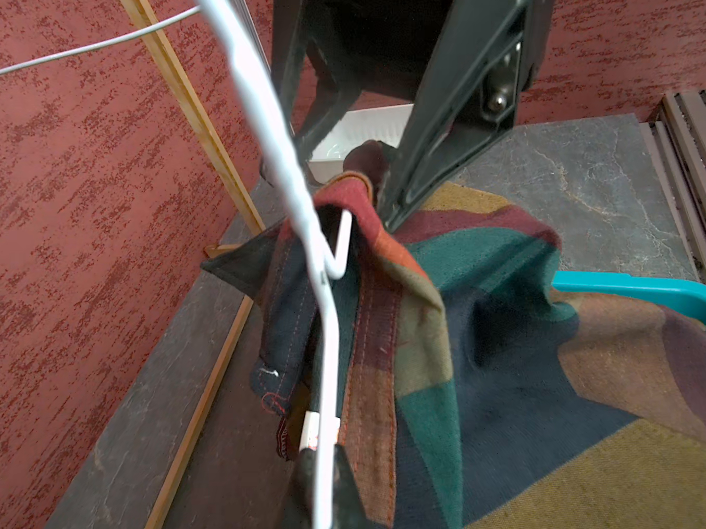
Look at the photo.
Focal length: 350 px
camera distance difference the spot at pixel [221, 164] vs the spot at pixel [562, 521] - 13 inches
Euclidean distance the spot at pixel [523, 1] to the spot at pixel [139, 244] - 22 inches
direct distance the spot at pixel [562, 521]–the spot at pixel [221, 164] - 19 inches
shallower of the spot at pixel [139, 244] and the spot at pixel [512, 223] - the spot at pixel [512, 223]
